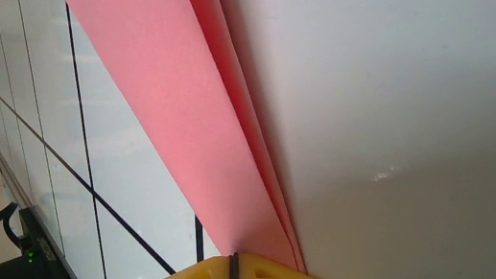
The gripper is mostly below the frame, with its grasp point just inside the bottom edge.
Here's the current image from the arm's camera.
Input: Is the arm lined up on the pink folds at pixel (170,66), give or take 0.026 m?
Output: no
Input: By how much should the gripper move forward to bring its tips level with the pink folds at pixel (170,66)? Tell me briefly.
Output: Close to 0.021 m.
